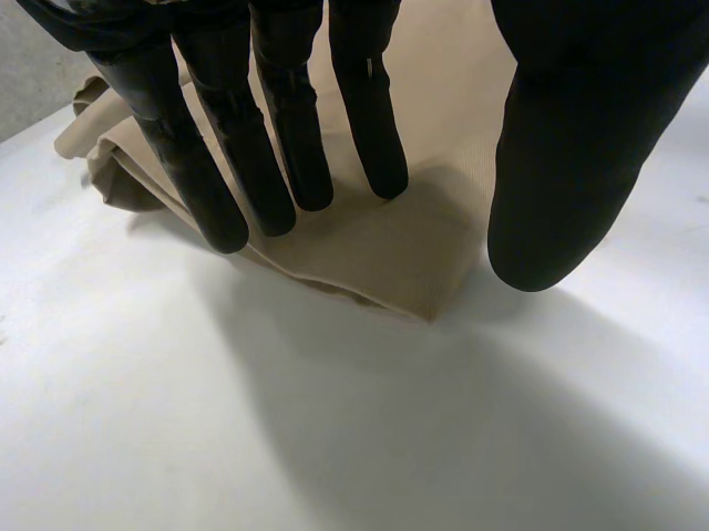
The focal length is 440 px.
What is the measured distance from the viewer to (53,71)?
24.95 inches

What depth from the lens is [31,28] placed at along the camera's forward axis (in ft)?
1.980

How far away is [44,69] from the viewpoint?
2.060 ft
